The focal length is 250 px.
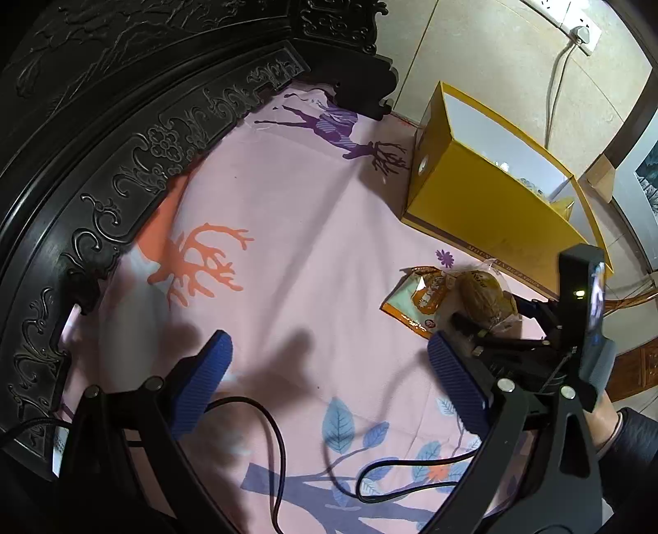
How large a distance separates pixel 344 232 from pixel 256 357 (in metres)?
0.145

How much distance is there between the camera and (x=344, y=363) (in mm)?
192

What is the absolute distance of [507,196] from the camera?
192 millimetres

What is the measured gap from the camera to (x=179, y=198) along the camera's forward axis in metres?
0.228

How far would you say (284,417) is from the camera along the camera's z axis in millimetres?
162

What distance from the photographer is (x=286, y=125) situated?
332 mm

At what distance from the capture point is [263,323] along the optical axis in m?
0.195

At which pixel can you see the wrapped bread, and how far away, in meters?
(487, 302), 0.215 meters

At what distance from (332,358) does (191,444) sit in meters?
0.135

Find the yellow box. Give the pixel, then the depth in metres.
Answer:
[490, 206], 0.210 metres

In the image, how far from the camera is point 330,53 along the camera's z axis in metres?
0.310

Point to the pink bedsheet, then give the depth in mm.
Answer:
(313, 230), 248 mm

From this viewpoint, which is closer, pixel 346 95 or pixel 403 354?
pixel 403 354

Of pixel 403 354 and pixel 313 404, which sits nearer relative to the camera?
pixel 313 404

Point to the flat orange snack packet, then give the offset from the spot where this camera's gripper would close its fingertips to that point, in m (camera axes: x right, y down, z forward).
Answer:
(420, 298), offset (0.085, -0.001, 0.093)

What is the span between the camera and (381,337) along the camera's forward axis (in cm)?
20.9

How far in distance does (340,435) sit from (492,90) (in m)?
0.570

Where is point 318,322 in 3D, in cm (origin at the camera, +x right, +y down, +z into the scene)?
(-0.8, 5.0, 20.5)

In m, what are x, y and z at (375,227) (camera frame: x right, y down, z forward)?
(0.050, -0.037, 0.265)

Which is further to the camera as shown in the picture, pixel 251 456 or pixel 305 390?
pixel 305 390

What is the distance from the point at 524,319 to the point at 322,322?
26.4 centimetres
